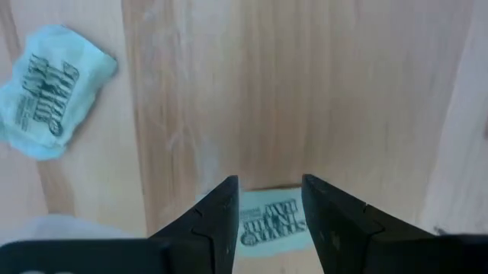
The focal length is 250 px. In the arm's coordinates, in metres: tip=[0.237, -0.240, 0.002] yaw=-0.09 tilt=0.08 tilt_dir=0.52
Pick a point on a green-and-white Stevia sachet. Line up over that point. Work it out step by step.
Green-and-white Stevia sachet: pixel (271, 221)
Going straight down, the gripper lands at: (267, 178)
Gap right in the image ≈ 0.003 m
Gap up in the image ≈ -0.022 m
Image right, in the arm's axes = (cos(yaw), sin(yaw)) = (cos(-0.09), sin(-0.09)) = (0.996, -0.090)
Image up, in the arm's axes = (-sin(yaw), cos(yaw)) = (0.090, 0.996)
Move = gap right × image right + gap up × image up = 0.003 × (0.996, -0.090) + (-0.022) × (0.090, 0.996) = (0.001, -0.022) m
Target = tip + move = (0.237, -0.240) + (0.001, -0.022) = (0.238, -0.262) m
Distance to move = √(0.001² + (-0.022)²) = 0.022 m
Lined up to begin with (within 0.02 m)? 0.022 ≥ 0.02, so no
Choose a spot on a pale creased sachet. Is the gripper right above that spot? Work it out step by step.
Pale creased sachet: pixel (52, 90)
Going straight down, the gripper lands at: (267, 178)
Gap right in the image ≈ -0.086 m
Gap up in the image ≈ 0.040 m
Image right, in the arm's axes = (cos(yaw), sin(yaw)) = (cos(-0.09), sin(-0.09)) = (0.996, -0.090)
Image up, in the arm's axes = (-sin(yaw), cos(yaw)) = (0.090, 0.996)
Move = gap right × image right + gap up × image up = -0.086 × (0.996, -0.090) + 0.040 × (0.090, 0.996) = (-0.082, 0.048) m
Target = tip + move = (0.237, -0.240) + (-0.082, 0.048) = (0.155, -0.192) m
Distance to move = √((-0.082)² + 0.048²) = 0.095 m
Lined up (within 0.02 m)? 0.095 ≥ 0.02, so no
